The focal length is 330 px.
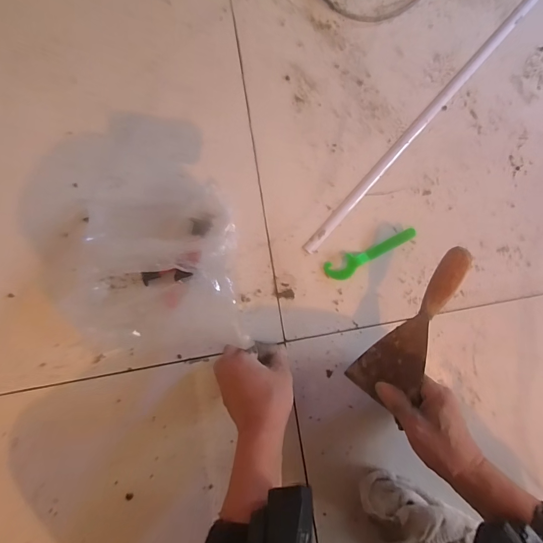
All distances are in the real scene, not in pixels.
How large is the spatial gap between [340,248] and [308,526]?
0.311 meters

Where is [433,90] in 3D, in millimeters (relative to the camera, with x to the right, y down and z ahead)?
(253, -283, 463)

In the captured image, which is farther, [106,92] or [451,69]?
[106,92]

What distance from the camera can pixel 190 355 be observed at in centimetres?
48.4

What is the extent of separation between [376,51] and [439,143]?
0.179 meters

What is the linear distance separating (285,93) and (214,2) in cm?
19.5

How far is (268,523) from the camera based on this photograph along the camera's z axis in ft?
0.926

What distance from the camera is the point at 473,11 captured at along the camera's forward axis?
18.14 inches

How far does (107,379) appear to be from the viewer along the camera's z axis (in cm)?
49.3

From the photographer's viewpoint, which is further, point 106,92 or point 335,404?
point 106,92

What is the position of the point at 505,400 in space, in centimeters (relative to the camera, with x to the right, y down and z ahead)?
(31.7, 17.0, 43.2)

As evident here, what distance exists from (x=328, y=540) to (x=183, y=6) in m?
0.800

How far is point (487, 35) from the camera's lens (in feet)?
1.492

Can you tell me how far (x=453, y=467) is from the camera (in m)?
0.336

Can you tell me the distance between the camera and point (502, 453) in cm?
43.2

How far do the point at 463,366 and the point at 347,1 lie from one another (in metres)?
0.584

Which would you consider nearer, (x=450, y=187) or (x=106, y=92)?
(x=450, y=187)

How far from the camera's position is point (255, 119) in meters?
0.497

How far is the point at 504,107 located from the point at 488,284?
274mm

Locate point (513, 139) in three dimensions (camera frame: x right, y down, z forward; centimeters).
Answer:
(36.7, -20.1, 44.6)

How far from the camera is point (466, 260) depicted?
0.327 metres
